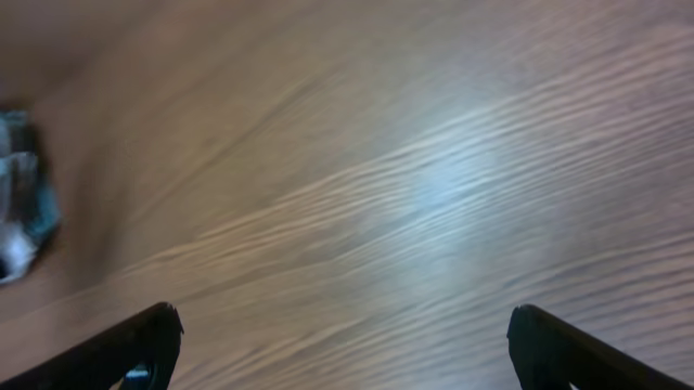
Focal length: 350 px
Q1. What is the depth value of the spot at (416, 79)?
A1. 0.375 m

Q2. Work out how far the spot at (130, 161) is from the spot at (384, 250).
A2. 0.431 m

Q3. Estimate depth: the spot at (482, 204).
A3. 0.344 m

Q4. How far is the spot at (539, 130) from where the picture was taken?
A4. 0.327 m

